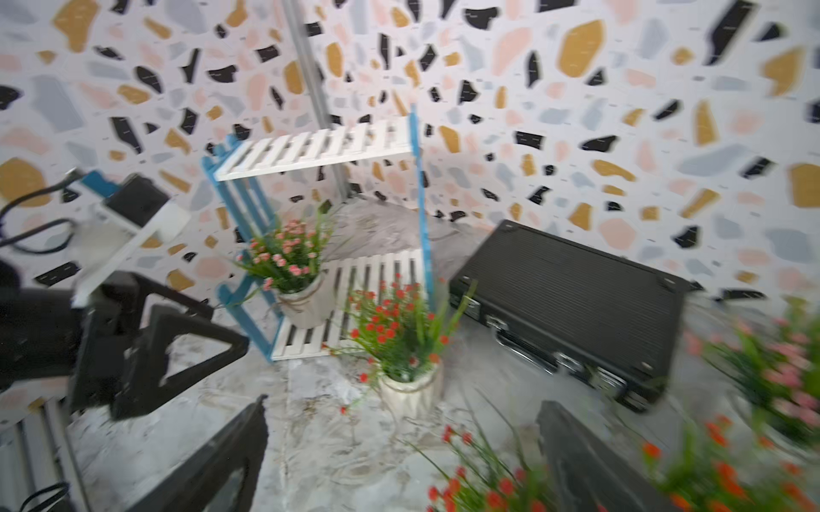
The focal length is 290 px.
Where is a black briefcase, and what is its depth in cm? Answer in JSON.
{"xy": [579, 308], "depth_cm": 41.6}
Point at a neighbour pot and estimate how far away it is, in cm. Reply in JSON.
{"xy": [306, 306], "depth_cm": 48.0}
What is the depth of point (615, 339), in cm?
37.4
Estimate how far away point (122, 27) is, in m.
0.450
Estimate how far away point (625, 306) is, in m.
0.408
